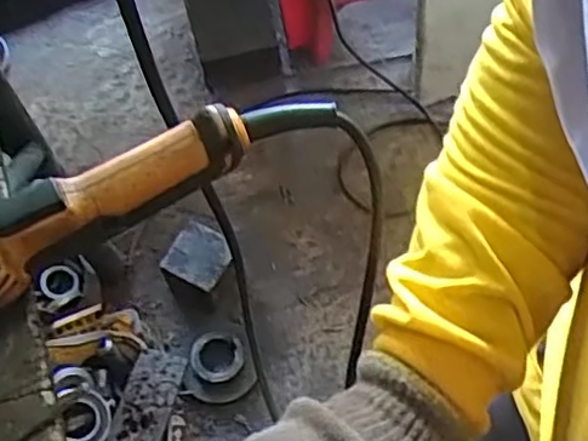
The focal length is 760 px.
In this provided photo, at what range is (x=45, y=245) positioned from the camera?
1.206 ft

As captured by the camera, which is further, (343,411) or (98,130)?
(98,130)

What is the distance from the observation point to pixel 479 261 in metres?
0.340

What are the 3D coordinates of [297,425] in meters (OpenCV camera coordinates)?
(0.002, 0.089, 0.328)

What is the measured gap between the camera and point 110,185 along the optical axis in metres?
0.372

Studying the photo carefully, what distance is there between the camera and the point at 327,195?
4.498 ft

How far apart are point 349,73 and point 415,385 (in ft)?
3.879

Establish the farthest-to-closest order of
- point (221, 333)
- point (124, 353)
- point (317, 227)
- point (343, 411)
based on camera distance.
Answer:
point (317, 227), point (221, 333), point (124, 353), point (343, 411)

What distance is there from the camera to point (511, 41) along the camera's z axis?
1.139 ft

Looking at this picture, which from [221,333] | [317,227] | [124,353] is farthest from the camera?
[317,227]

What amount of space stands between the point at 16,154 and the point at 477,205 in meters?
0.634

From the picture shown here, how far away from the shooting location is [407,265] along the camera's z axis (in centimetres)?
36.3

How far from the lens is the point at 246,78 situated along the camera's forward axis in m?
1.435

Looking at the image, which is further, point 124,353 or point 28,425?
point 124,353

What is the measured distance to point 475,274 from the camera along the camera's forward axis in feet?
1.118

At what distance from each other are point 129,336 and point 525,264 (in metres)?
0.848

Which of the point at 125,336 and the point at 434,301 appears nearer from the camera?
the point at 434,301

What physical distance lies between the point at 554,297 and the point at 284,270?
0.975 metres

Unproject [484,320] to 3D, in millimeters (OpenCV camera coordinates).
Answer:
(85, 45, 338)

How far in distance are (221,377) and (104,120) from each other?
1.766 feet

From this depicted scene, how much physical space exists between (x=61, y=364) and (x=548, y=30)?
0.932 m

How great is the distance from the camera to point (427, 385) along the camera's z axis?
33.2 cm

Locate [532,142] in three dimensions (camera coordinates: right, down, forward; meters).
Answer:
(0.107, -0.035, 0.340)
